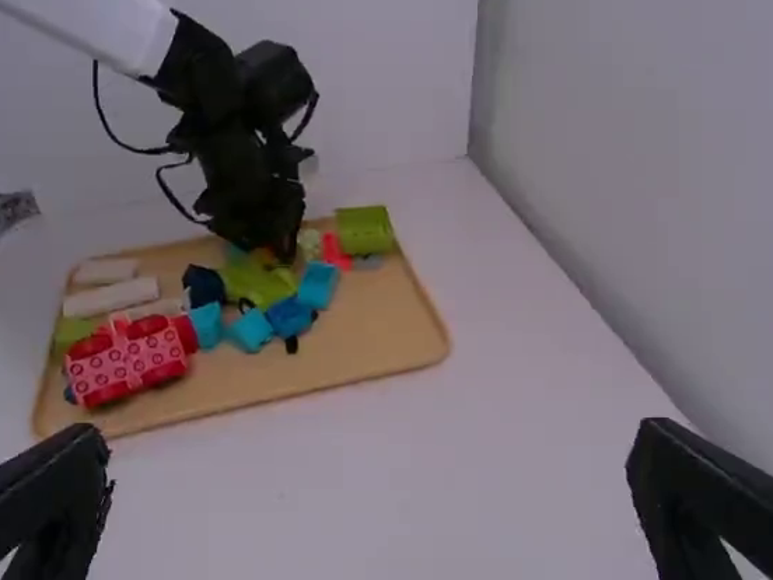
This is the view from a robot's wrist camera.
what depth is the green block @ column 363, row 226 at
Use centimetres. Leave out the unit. 63.5
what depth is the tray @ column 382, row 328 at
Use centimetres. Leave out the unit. 55.5
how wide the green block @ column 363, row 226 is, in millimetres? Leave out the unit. 61
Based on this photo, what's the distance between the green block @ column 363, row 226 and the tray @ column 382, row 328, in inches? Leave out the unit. 5.3
